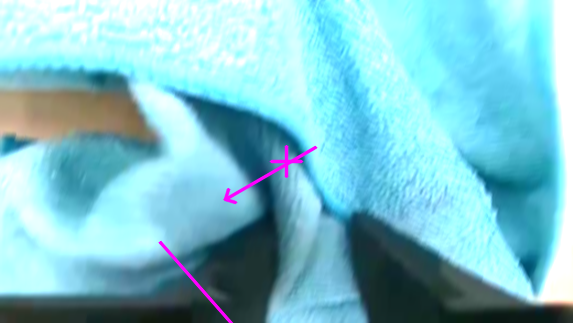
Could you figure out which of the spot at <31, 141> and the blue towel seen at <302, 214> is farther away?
The farther one is the spot at <31, 141>.
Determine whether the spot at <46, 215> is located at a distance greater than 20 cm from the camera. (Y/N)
N.
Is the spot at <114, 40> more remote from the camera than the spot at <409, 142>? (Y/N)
N.
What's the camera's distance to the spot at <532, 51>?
Roughly 10.3 cm from the viewpoint.
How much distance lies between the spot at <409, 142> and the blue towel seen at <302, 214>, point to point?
~3.7 cm
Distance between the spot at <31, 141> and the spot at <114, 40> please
7.0 cm or so.
